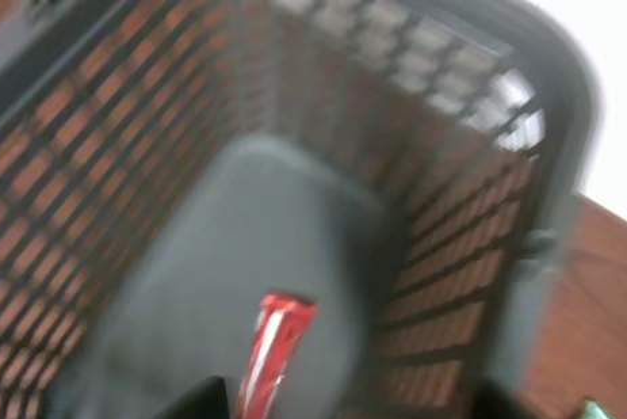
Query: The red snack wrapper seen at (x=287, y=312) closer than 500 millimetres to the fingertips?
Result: Yes
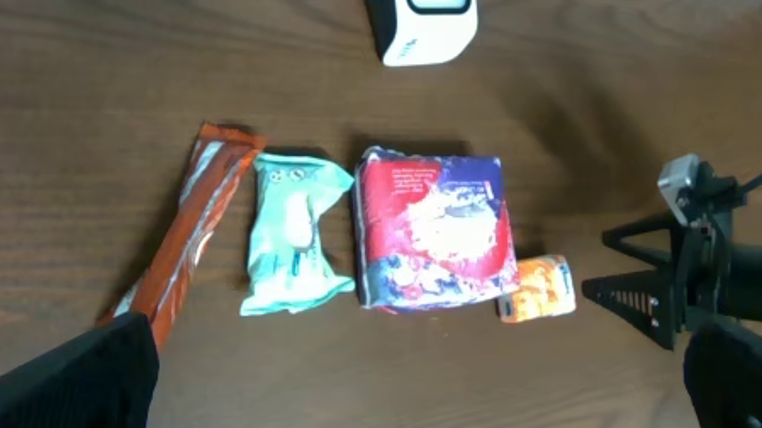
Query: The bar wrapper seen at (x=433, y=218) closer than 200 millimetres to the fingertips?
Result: No
